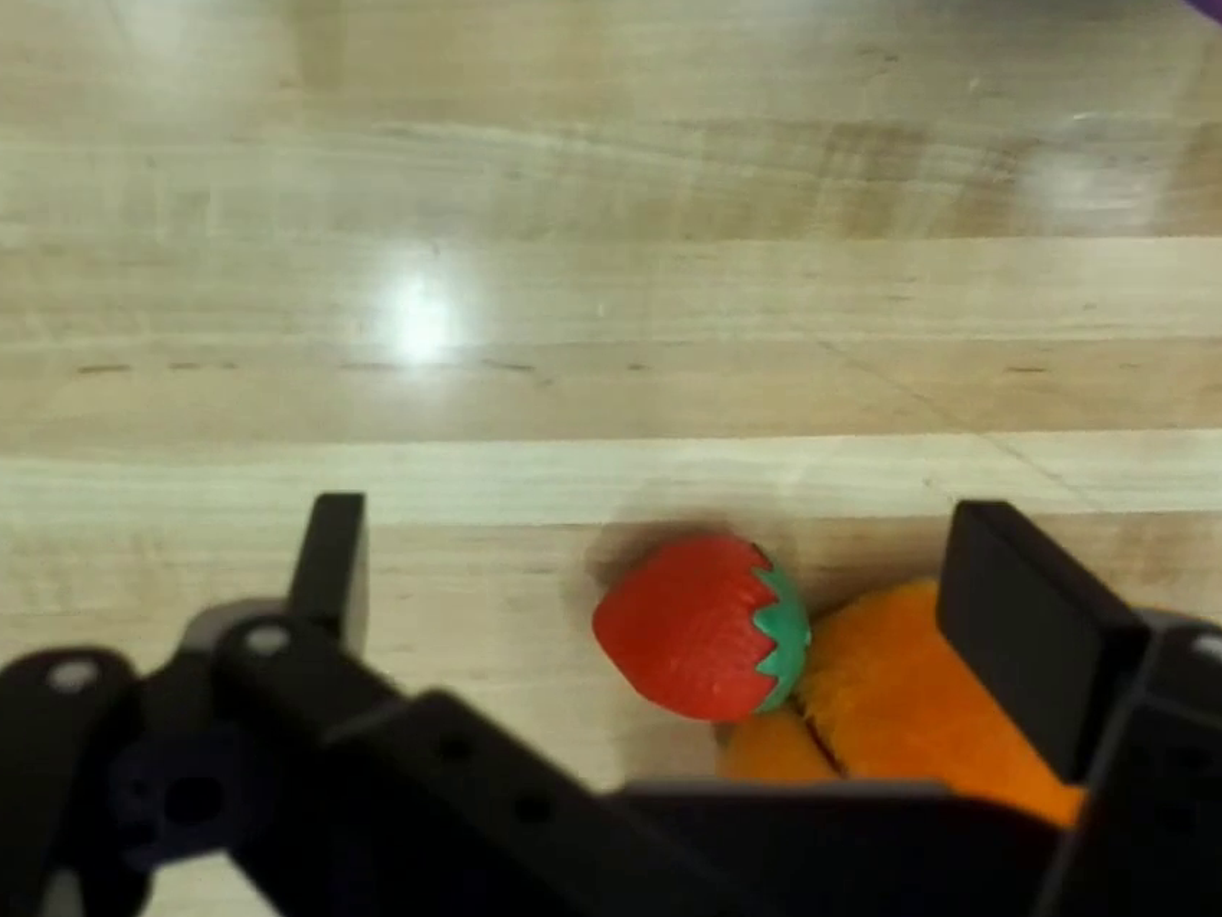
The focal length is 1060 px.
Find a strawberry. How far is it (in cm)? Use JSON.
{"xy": [698, 629], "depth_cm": 24.7}
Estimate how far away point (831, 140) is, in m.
0.220
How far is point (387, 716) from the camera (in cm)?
9.4
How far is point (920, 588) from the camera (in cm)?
27.5
